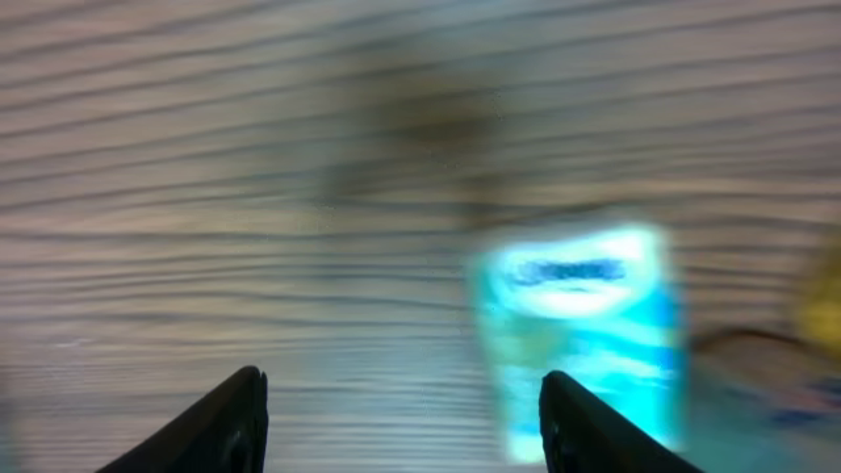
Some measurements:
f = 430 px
Are the gripper fingertips closer than 0.15 meters to the green packet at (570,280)?
Yep.
